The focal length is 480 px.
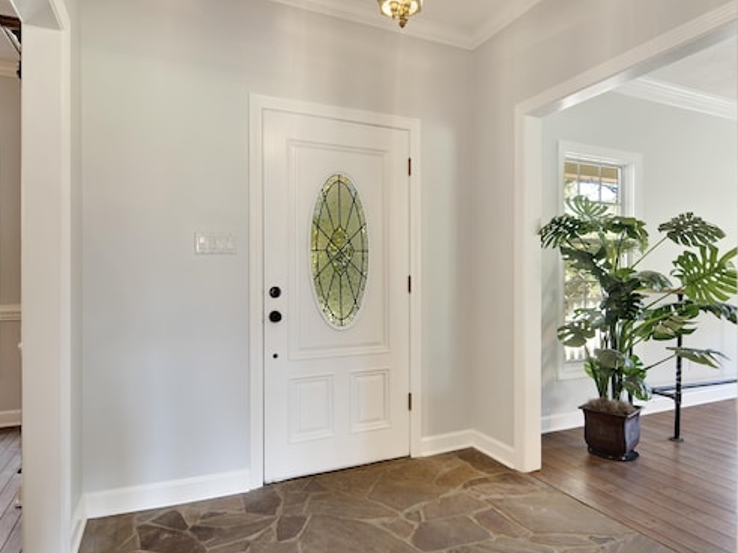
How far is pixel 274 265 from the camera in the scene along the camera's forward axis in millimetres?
2852

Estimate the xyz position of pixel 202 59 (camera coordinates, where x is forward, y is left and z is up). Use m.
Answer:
(2.70, 0.93, 1.21)

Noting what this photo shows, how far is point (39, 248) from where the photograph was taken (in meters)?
1.95

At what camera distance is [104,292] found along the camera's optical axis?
2500 mm

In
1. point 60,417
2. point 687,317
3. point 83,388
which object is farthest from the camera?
point 687,317

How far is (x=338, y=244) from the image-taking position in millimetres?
3060

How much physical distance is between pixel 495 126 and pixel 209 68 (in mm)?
1827

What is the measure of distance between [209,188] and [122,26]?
0.92 metres

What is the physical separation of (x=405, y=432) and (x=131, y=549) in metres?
1.68

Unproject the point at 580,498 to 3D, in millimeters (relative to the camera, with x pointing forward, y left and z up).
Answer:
(2630, -1197, -1251)

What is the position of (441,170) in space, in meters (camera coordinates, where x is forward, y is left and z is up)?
(3.34, -0.51, 0.74)

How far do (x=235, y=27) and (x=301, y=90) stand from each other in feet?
1.60

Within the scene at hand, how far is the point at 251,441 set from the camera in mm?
2772

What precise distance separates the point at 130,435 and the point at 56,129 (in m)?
1.53

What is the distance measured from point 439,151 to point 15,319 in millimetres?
3659

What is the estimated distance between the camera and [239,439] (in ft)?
9.03

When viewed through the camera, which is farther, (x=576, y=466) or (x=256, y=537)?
(x=576, y=466)

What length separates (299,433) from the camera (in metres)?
2.91

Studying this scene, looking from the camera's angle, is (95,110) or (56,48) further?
(95,110)

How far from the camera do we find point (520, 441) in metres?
2.98

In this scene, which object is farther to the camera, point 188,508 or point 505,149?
point 505,149

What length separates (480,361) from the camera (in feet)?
11.0

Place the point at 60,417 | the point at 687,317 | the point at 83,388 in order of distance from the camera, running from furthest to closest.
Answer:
the point at 687,317 → the point at 83,388 → the point at 60,417
